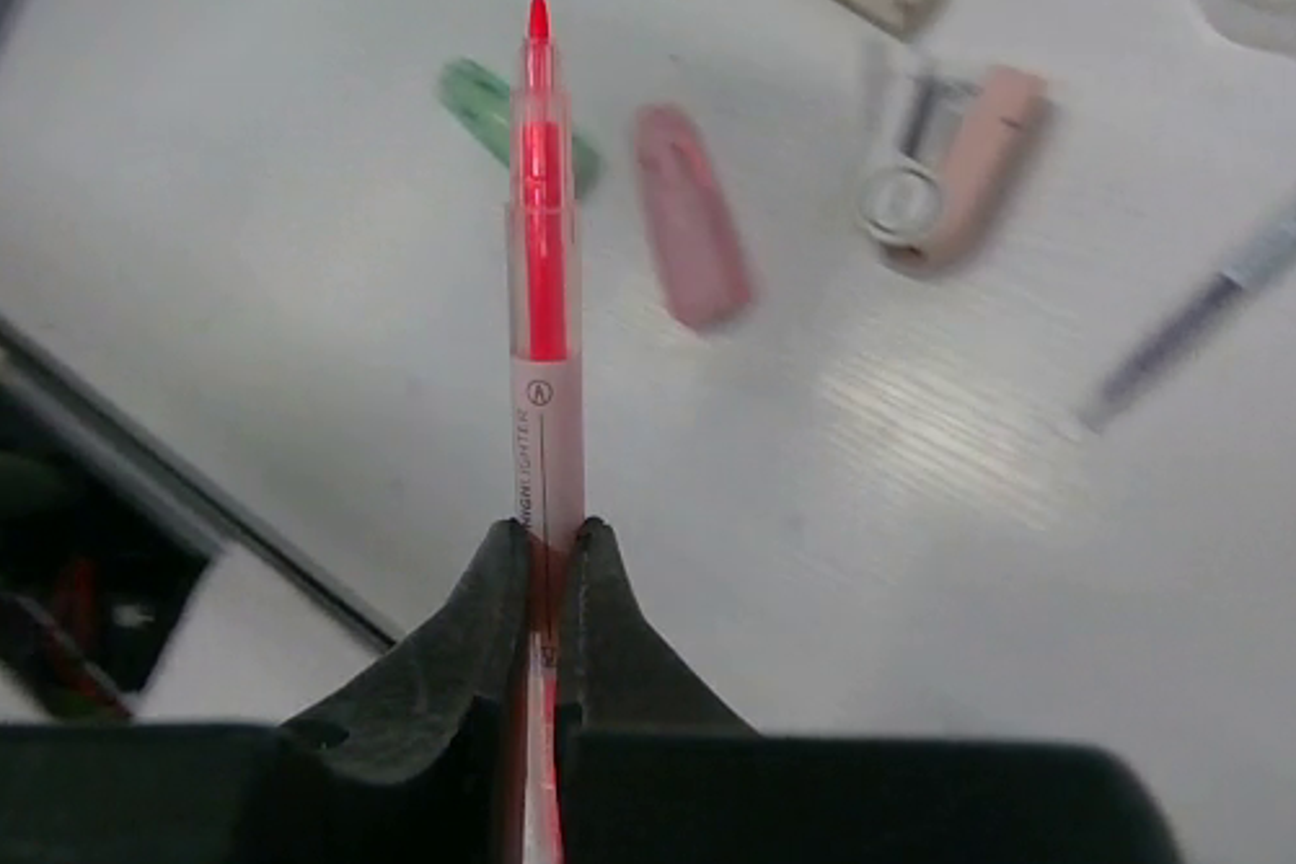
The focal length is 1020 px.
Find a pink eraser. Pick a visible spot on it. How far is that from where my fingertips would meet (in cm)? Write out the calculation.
Where the fingertips would meet: pixel (554, 550), depth ~ 14.9 cm
Pink eraser: pixel (702, 265), depth ~ 34.6 cm
Forward = object depth - fingertip depth = 34.6 - 14.9 = 19.7 cm
Right of the fingertips ~ 4.3 cm
Down from the fingertips ~ -7.2 cm
Straight-line distance = sqrt(forward**2 + right**2 + down**2) = sqrt(19.7**2 + 4.3**2 + (-7.2)**2) = 21.4 cm
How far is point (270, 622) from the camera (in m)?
0.41
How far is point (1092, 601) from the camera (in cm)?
28.3
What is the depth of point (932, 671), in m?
0.30
